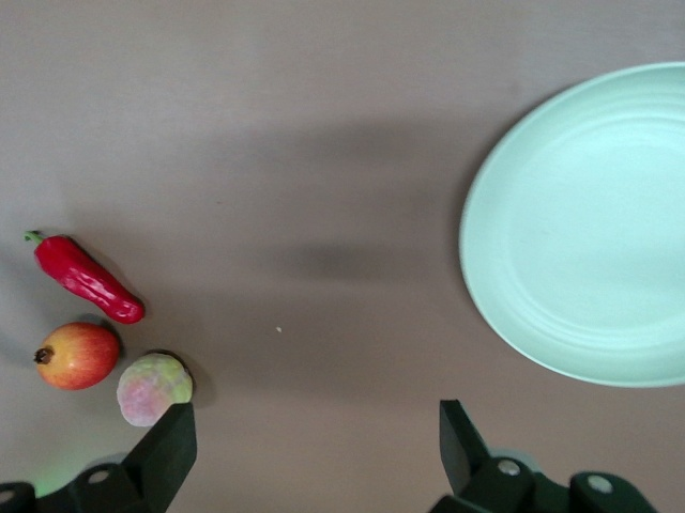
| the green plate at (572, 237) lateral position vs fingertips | right by 18.1 centimetres |
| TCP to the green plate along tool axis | 14.9 centimetres |
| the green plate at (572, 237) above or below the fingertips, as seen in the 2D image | above |
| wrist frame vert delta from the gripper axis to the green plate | up by 5.8 centimetres |
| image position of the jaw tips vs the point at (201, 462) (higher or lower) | higher |
